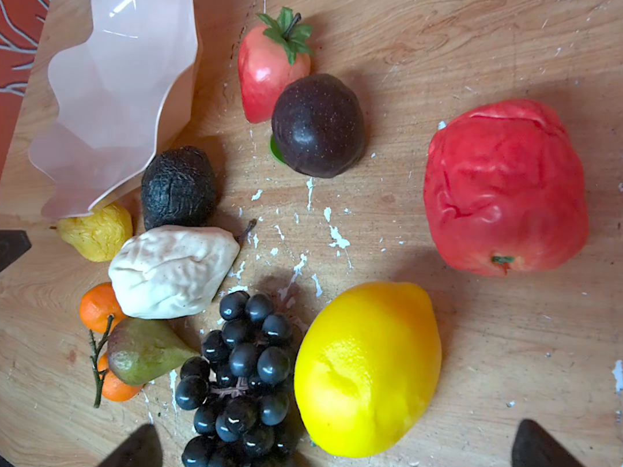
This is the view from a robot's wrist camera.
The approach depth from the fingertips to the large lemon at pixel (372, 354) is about 3 inches.
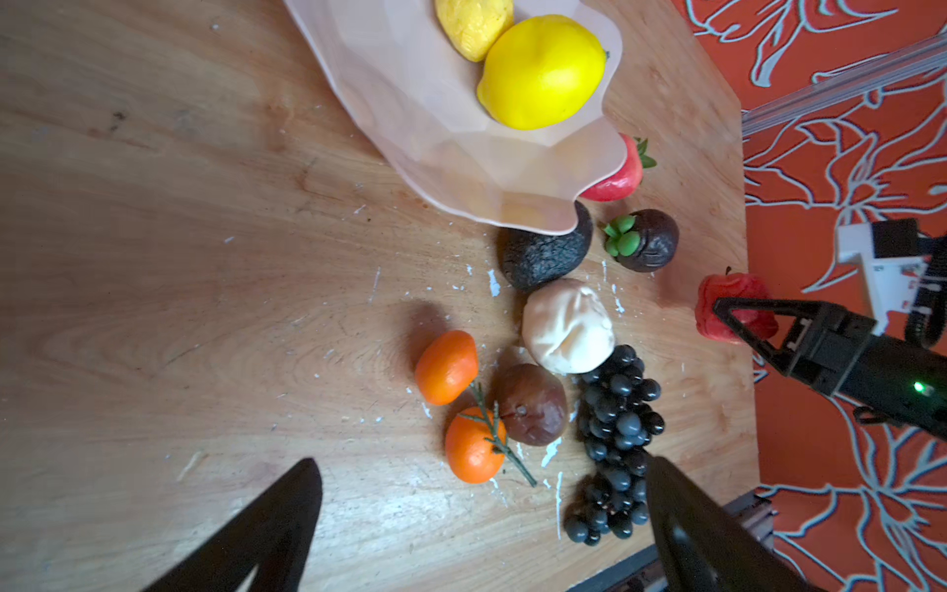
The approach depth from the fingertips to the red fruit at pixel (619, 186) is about 10 inches.
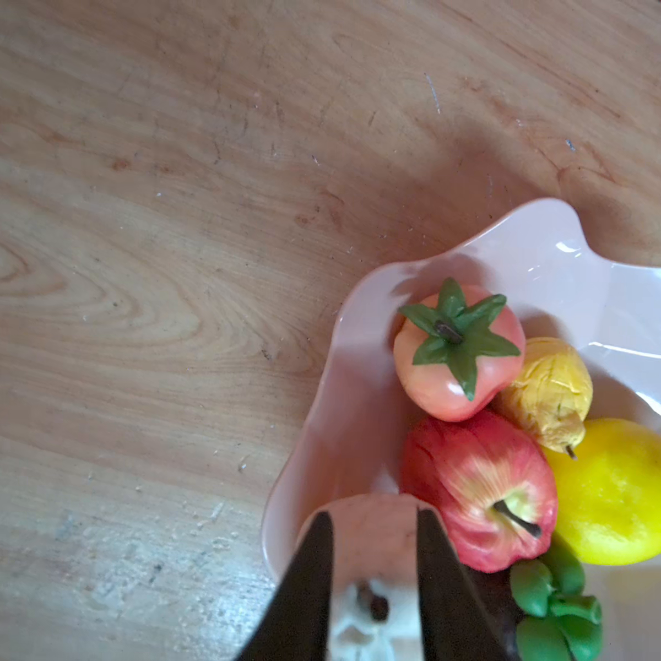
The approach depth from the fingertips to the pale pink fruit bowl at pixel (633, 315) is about 5 inches.
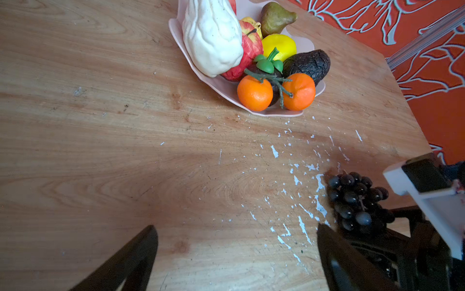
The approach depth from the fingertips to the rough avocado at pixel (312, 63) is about 7 inches.
